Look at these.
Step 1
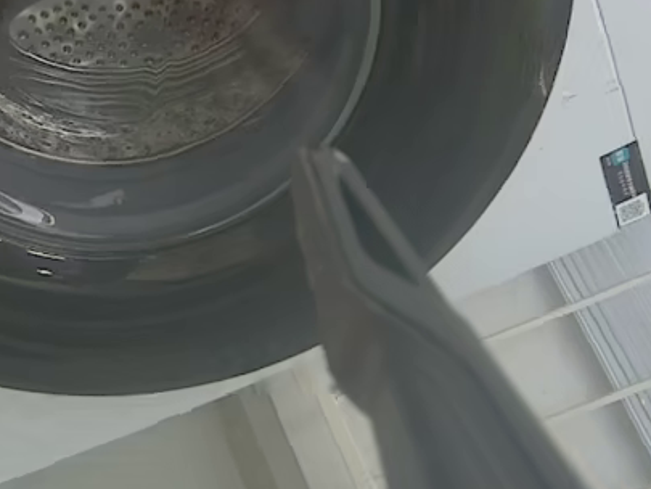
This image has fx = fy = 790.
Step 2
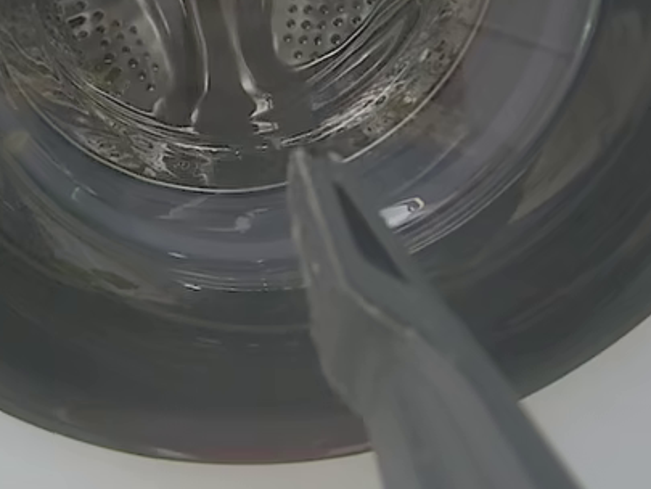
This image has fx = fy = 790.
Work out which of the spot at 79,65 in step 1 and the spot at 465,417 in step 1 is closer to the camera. the spot at 465,417 in step 1
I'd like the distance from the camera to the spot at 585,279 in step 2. 44.8 centimeters
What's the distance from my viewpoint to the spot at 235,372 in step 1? 55.1 centimeters
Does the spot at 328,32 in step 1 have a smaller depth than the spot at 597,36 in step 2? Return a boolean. false
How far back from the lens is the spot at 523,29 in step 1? 43.2 centimeters
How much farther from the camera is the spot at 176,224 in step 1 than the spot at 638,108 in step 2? 12.0 centimeters
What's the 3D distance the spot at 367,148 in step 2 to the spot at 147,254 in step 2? 14.1 centimeters
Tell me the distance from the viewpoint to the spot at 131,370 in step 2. 42.9 centimeters
